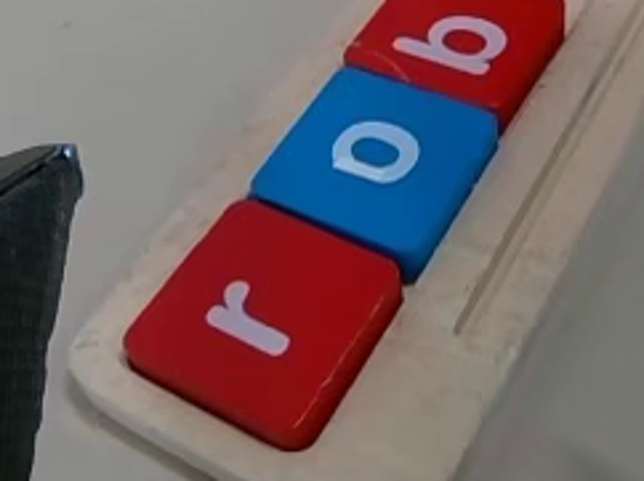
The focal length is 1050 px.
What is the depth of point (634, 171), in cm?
17.1
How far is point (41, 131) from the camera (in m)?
0.193
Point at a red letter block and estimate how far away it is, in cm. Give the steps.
Location: (472, 35)
Endpoints: (385, 3), (543, 66)
Size in pixels = √((543 - 385)² + (66 - 3)²) = 170 px
True size ≈ 3.2 cm
Depth = focal length · true size / size in pixels = 1050 · 3.2 / 170 = 19.8 cm
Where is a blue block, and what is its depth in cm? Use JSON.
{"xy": [384, 155], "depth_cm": 16.6}
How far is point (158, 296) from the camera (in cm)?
15.4
